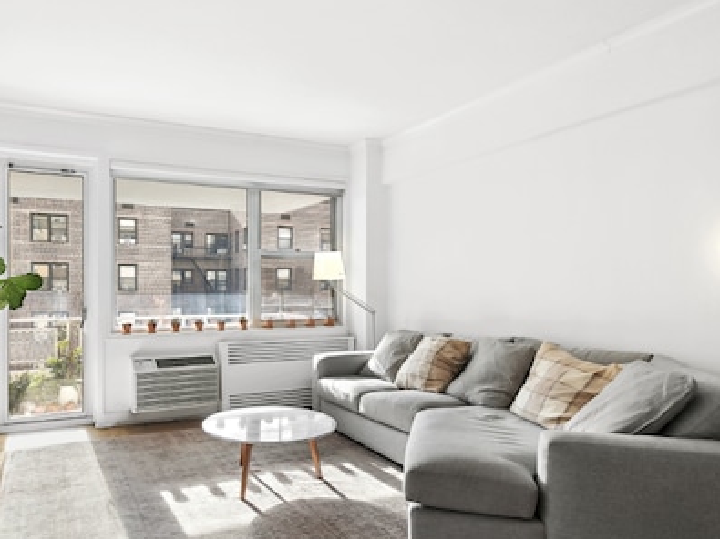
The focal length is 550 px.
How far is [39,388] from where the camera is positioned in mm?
4227

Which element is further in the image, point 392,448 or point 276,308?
point 276,308

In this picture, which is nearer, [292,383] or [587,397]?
[587,397]

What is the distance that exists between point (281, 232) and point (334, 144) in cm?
101

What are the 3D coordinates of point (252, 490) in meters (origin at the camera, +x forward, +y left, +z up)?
(3.01, 0.62, -1.26)

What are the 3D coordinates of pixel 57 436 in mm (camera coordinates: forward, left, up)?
(3975, 2363, -1301)

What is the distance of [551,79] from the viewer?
3.86m

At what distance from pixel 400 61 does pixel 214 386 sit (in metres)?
2.96

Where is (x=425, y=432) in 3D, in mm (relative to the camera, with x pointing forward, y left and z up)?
(2792, -317, -822)

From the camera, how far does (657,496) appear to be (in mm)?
2124

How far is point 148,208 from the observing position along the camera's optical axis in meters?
4.75

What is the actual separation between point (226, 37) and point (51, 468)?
2.86 m

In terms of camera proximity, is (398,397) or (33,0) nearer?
(33,0)

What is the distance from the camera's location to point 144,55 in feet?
10.8

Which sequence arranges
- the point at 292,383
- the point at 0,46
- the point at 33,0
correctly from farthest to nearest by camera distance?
the point at 292,383
the point at 0,46
the point at 33,0

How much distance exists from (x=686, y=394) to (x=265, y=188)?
3.95 metres

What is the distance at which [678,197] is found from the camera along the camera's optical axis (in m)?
3.26

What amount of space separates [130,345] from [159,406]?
0.59 meters

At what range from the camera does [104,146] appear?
4419 mm

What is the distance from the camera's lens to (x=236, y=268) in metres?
5.19

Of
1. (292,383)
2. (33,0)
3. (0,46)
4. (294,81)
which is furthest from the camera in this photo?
(292,383)

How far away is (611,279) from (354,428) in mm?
1970

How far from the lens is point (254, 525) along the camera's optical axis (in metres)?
2.58
